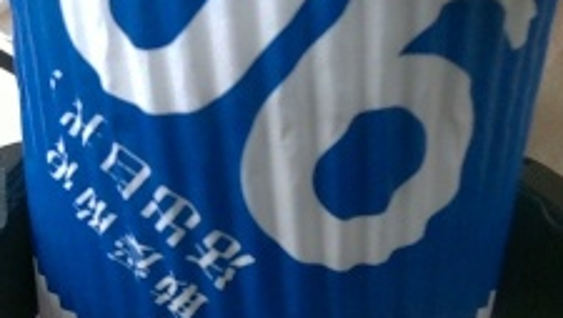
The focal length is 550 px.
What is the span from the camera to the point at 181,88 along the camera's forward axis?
5.0 cm

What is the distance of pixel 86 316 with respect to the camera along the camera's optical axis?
6.0 centimetres

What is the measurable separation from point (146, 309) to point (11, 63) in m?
0.167

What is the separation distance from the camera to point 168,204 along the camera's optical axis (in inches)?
2.09

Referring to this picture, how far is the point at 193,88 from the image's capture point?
0.050 m

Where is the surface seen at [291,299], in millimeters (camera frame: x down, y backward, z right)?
(15, -56, 1)

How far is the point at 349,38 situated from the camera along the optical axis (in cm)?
4.9

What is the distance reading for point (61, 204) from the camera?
5.8 cm

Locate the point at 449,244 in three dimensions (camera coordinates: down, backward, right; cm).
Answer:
(0.9, -6.0, 1.8)

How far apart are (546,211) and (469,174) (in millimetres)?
26

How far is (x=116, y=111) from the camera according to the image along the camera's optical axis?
0.052m

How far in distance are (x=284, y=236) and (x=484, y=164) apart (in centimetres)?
2.3

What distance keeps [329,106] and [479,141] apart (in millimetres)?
18

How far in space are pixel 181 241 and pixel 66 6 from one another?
2.5 centimetres

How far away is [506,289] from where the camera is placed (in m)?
0.086

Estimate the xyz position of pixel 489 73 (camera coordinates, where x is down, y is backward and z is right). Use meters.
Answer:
(-0.008, -0.056, 0.020)

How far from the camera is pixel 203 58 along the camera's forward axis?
1.93 inches
